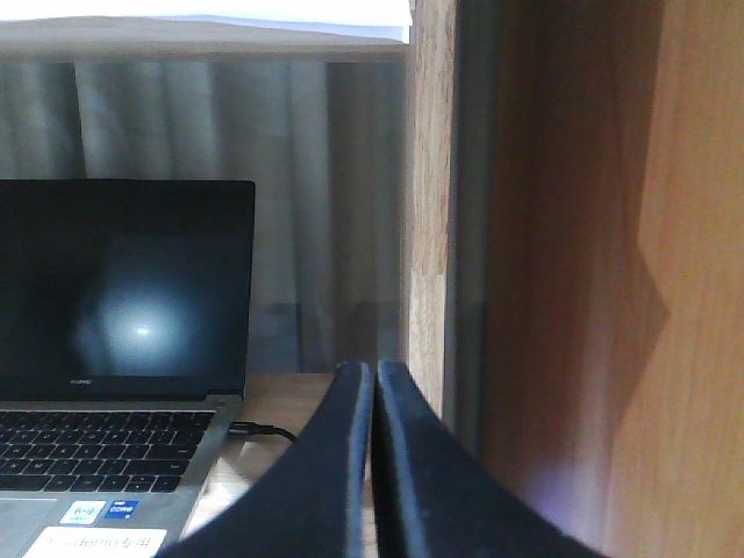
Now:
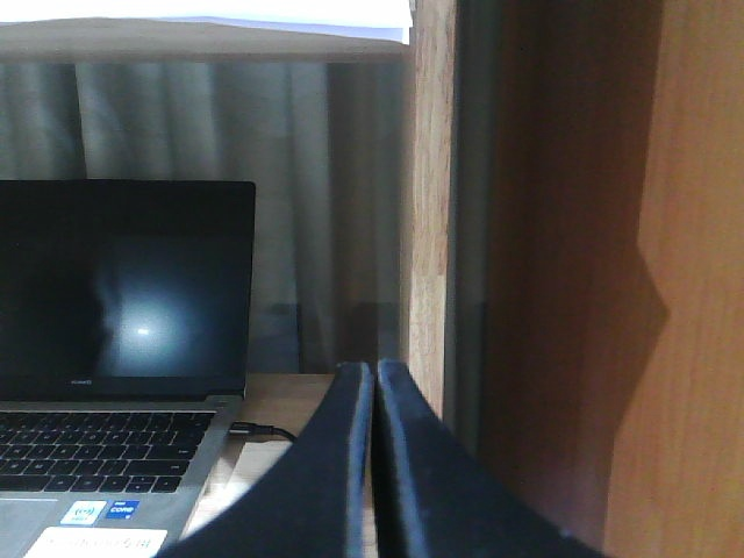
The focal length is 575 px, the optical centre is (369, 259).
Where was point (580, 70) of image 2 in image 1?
[580, 70]
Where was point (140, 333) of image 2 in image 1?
[139, 332]
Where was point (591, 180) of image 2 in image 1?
[591, 180]
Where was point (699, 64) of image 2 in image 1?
[700, 64]
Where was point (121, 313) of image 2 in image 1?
[119, 312]
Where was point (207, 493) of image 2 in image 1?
[207, 492]
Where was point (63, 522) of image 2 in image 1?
[62, 522]
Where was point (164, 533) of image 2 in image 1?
[164, 532]
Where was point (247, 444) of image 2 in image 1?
[246, 444]
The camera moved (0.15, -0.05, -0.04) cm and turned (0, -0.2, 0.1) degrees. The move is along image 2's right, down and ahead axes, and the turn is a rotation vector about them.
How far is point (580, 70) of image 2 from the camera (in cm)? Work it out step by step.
In image 1: (580, 70)
Lens distortion: small
Without the rotation = (580, 70) rotated by (0, 0.2, -0.1) degrees = (582, 69)
Disparity in x = 582 - 580 = 2 px, too small to triangulate
Depth by eye ≈ 48.5 cm
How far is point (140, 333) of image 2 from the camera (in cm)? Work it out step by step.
In image 1: (139, 332)
Lens distortion: small
Without the rotation = (139, 332) rotated by (0, 0.2, -0.1) degrees = (141, 332)
Disparity in x = 141 - 140 = 1 px, too small to triangulate
Depth by eye ≈ 55.2 cm
